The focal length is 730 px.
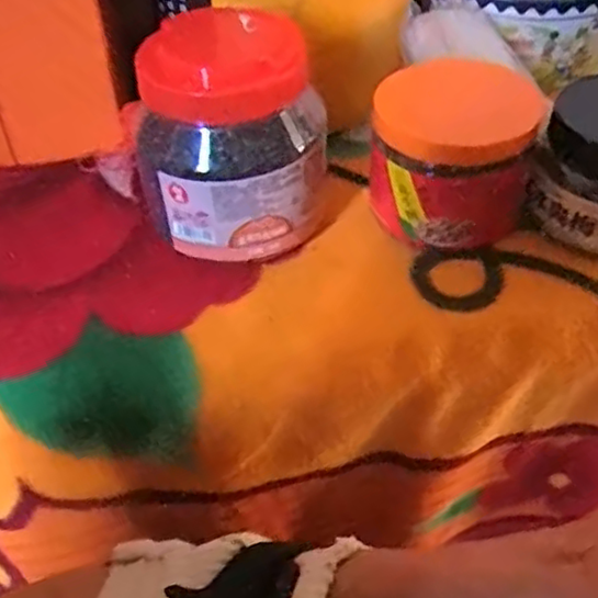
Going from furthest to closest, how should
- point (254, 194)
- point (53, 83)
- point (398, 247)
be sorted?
point (53, 83), point (398, 247), point (254, 194)

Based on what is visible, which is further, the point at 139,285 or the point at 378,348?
the point at 139,285

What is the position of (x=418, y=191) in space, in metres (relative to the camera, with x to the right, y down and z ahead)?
(0.072, -0.065, 0.438)

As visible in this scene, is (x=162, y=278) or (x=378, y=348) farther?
(x=162, y=278)

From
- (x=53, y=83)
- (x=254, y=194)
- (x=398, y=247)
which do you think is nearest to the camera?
(x=254, y=194)

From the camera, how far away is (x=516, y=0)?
1.860 feet

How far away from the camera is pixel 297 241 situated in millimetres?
452

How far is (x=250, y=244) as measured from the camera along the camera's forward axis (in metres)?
0.438

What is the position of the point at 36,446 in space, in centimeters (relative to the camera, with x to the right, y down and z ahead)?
(-15.3, 8.6, 41.9)

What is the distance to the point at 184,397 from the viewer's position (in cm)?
42.2

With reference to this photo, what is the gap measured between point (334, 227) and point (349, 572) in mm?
268

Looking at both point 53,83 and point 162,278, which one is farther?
point 53,83

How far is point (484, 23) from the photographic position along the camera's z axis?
1.820ft

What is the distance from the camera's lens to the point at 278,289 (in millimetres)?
442

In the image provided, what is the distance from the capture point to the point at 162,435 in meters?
0.430

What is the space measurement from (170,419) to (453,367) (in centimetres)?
16.9

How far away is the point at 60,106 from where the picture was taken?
2.232 ft

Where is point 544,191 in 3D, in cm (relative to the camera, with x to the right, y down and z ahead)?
(15.1, -6.6, 45.3)

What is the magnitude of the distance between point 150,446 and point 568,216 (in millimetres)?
285

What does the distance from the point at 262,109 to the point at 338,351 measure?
143mm

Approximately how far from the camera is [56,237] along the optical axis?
0.504 metres

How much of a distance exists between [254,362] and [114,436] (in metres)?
0.093

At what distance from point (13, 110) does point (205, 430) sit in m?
0.408
